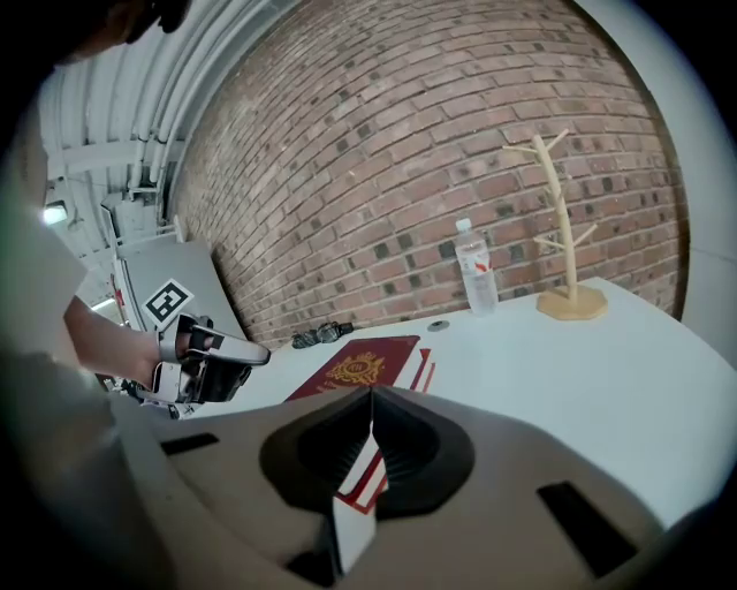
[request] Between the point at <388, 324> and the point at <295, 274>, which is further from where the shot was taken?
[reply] The point at <295, 274>
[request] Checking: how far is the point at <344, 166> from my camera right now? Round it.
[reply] Around 45 centimetres
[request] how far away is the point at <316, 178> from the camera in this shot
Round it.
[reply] Around 50 centimetres
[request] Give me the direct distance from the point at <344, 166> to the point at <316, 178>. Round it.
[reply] Around 11 centimetres
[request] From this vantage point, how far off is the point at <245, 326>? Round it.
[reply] Around 103 centimetres
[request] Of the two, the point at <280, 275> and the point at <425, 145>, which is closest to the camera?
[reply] The point at <425, 145>
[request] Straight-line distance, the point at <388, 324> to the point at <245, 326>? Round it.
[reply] Around 103 centimetres
